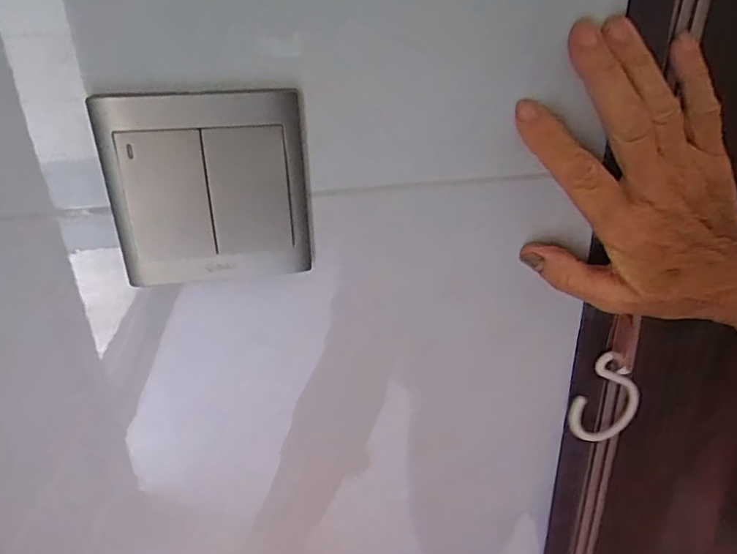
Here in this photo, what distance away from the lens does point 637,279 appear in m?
0.268

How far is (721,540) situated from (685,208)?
0.344 meters

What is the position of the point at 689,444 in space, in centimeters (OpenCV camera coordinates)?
(23.9, 12.4, 38.6)

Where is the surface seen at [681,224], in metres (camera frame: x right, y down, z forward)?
(0.157, -0.026, 0.261)

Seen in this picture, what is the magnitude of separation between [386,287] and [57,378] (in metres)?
0.681

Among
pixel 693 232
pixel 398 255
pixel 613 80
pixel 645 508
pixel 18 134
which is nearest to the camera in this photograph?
pixel 613 80

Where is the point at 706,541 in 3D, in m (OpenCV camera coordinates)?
(0.287, 0.224, 0.438)

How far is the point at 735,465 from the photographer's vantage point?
394mm

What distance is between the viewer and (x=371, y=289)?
1.993ft

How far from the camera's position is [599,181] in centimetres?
24.8

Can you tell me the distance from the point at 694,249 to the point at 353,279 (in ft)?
1.247

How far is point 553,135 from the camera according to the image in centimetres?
25.0

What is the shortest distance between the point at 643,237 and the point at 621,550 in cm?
32.9

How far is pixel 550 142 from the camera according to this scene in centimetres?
25.0

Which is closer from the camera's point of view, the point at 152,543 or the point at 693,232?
the point at 693,232

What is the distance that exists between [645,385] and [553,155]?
213 mm

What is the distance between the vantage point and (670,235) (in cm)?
26.0

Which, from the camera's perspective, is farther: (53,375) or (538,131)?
(53,375)

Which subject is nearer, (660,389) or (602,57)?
(602,57)

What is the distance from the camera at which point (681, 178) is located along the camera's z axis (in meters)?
0.256

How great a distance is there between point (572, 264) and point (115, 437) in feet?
3.097

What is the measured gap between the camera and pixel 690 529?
1.418 ft

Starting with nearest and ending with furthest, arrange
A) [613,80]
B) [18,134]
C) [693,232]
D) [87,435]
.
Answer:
[613,80] → [693,232] → [87,435] → [18,134]
